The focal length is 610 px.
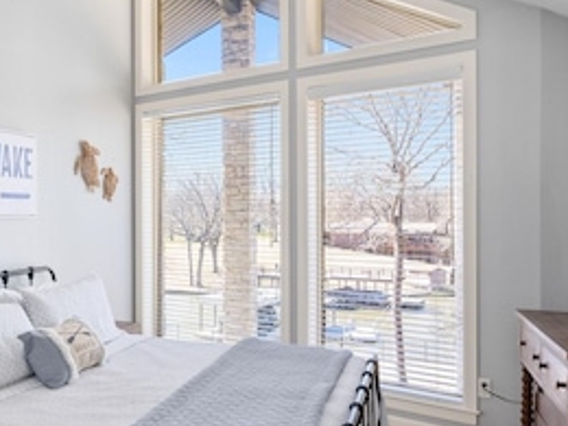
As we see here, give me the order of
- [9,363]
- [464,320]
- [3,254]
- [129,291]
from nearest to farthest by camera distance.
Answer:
[9,363] → [3,254] → [464,320] → [129,291]

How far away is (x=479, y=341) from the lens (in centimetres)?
424

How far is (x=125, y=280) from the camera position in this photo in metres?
5.01

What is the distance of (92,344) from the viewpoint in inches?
116

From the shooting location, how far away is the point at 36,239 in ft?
12.7

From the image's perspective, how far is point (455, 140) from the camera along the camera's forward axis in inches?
174

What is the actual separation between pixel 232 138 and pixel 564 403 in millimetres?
3050

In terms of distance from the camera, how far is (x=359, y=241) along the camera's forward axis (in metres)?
4.63

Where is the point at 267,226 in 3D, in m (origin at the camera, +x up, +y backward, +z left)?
(-0.11, -4.87, 0.16)

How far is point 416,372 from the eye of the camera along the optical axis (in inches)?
176

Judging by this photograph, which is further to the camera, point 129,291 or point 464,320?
point 129,291

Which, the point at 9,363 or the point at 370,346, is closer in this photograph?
the point at 9,363

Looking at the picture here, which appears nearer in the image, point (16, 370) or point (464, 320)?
point (16, 370)

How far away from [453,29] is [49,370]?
10.9ft

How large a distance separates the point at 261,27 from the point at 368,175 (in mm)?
1459

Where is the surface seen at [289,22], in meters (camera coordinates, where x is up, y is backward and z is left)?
(1.39, -4.77, 0.01)

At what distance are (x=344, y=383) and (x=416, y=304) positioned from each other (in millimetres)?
1750

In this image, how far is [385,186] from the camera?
4.57 meters

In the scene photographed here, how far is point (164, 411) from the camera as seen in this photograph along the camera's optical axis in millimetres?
2244

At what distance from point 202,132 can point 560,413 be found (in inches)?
128

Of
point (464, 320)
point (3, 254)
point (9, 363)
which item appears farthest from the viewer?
point (464, 320)

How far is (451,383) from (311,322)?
3.24 feet

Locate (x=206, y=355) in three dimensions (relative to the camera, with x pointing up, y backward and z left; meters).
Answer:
(-0.79, -3.32, 0.44)
